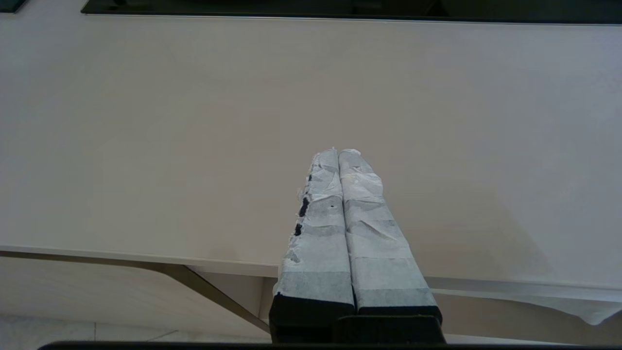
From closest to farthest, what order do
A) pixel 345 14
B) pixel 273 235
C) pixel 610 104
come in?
pixel 273 235 < pixel 610 104 < pixel 345 14

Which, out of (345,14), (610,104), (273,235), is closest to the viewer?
(273,235)

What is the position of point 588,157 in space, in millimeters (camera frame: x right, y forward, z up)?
(228, 256, 18)

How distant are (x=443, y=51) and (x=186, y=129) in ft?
0.880

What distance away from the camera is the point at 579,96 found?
0.288m

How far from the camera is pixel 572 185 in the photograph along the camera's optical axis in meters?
0.244

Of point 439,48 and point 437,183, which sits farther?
point 439,48

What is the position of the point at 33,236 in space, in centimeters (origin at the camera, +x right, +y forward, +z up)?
(-21.4, 23.8, -4.4)

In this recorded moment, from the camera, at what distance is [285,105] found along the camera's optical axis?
295mm

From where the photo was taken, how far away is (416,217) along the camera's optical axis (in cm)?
23.6

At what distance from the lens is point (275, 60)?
0.326 meters

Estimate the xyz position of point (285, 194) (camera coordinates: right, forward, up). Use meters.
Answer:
(-0.020, 0.249, -0.012)

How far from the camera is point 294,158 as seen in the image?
26.5cm

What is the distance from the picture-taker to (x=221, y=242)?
231 mm

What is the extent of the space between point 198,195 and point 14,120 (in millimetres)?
210

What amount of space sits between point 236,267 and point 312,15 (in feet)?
0.946

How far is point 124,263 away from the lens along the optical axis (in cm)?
23.0

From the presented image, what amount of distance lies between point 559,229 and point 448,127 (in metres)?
0.114

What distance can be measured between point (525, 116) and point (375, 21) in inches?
7.29

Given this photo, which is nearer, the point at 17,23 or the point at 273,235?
the point at 273,235

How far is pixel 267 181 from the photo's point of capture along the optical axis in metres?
0.255

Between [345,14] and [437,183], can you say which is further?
[345,14]

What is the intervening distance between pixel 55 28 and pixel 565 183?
21.38 inches
